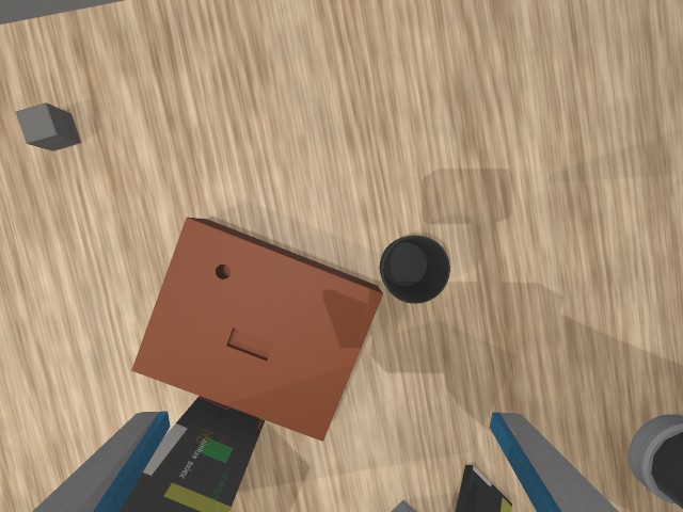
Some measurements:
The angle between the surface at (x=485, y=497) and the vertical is 44 deg.
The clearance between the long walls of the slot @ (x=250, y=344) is 1.8 centimetres.
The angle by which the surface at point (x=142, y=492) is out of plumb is 0 deg.
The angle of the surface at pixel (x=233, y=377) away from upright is 90 deg.
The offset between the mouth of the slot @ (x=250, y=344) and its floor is 0.6 centimetres.
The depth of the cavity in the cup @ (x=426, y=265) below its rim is 4.8 centimetres.
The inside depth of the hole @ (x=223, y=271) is 1.9 centimetres.
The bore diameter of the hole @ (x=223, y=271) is 1.4 centimetres.
